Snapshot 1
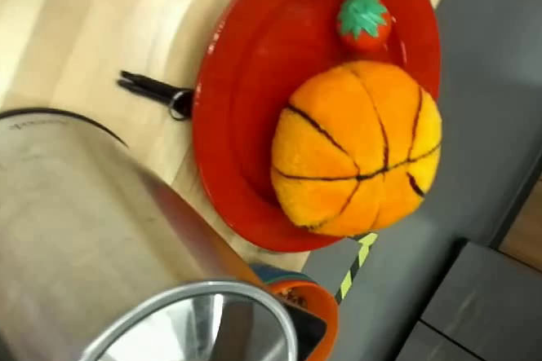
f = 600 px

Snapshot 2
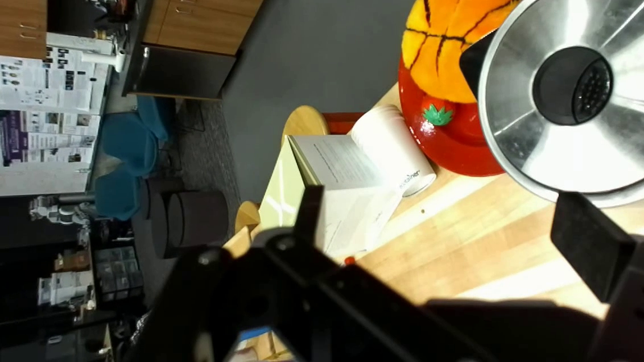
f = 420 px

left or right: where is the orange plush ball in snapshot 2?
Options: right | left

right

